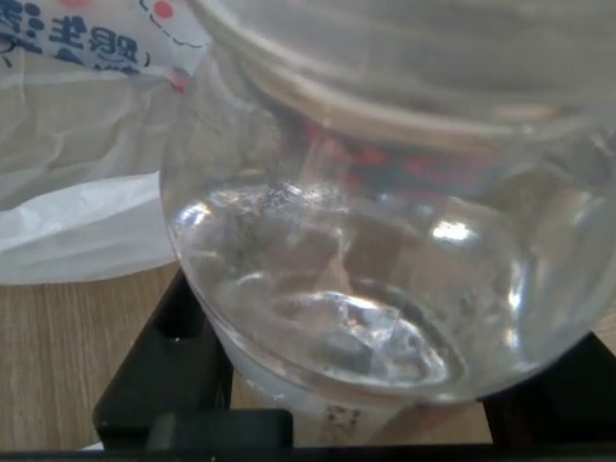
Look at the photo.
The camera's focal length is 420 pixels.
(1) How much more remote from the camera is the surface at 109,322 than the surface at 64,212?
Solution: 6.9 cm.
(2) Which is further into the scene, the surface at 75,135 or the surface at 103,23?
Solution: The surface at 103,23.
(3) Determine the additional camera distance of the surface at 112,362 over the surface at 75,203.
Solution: 5.9 cm.
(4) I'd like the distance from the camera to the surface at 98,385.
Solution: 21.0 cm.
